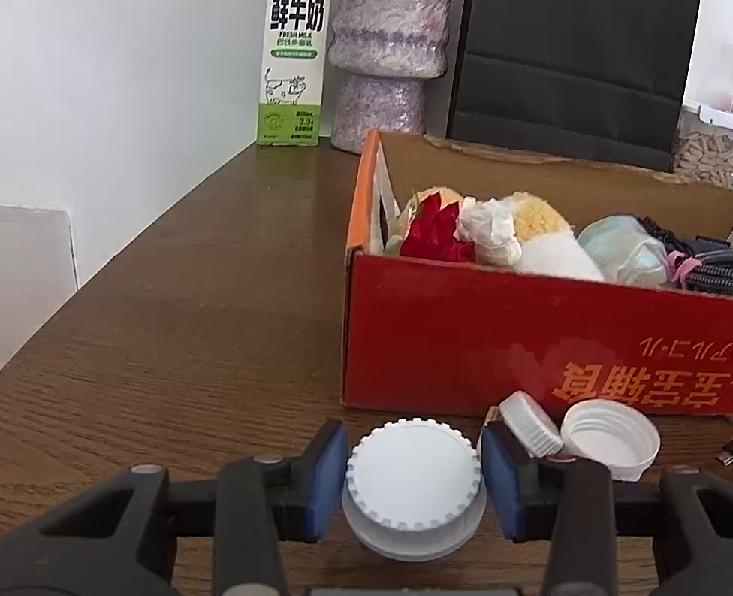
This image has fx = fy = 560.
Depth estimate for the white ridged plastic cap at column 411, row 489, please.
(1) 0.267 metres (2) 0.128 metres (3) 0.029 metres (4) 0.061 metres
(2) 0.128 metres
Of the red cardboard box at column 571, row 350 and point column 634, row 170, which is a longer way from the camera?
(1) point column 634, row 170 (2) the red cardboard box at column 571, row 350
(1) point column 634, row 170
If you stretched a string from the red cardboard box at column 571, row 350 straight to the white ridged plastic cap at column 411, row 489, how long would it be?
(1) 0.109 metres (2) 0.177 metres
(1) 0.109 metres
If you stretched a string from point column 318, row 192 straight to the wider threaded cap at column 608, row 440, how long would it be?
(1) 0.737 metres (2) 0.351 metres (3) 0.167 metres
(2) 0.351 metres
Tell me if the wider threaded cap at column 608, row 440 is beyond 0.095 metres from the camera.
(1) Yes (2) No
(1) Yes
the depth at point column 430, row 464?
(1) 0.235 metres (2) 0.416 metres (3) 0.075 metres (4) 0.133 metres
(4) 0.133 metres
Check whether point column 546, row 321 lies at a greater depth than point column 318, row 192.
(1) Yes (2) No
(2) No
